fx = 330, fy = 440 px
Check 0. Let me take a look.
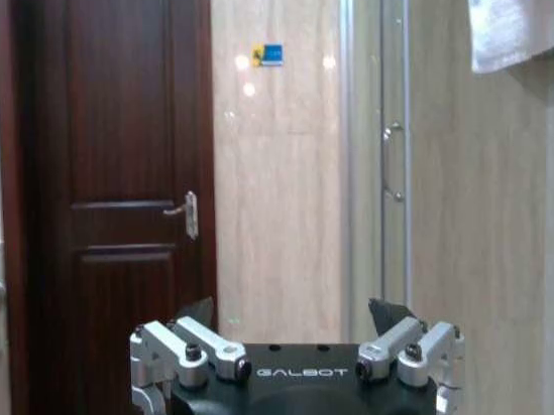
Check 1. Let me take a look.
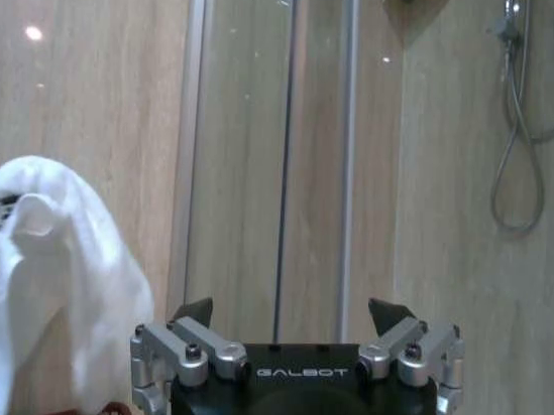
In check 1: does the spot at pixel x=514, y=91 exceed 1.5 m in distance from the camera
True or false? False.
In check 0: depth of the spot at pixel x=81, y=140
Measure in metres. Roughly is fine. 1.4
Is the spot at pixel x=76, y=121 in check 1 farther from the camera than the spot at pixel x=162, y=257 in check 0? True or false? False.
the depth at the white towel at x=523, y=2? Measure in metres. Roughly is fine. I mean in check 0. 0.6
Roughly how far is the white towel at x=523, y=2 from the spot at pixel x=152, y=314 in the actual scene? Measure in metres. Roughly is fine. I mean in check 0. 1.5
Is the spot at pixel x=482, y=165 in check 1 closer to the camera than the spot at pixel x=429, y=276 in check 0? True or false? True.
